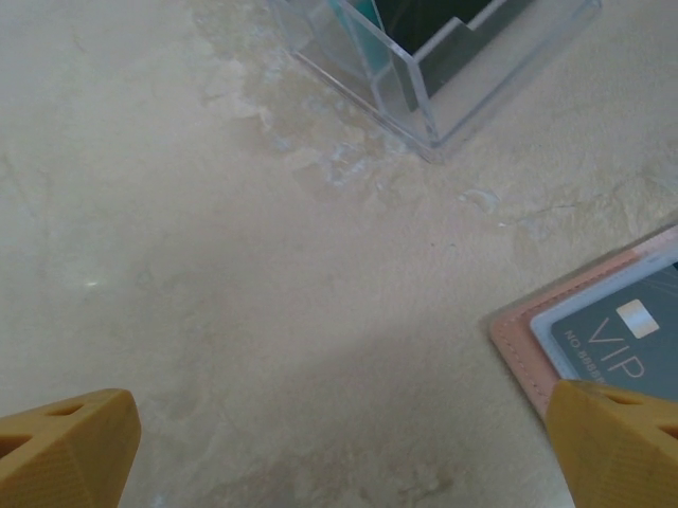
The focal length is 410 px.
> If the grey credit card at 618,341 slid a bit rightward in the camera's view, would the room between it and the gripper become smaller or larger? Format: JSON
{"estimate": "larger"}
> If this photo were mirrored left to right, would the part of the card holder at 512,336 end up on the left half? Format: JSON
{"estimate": "yes"}
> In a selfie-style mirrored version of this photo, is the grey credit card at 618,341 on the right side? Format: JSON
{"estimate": "no"}
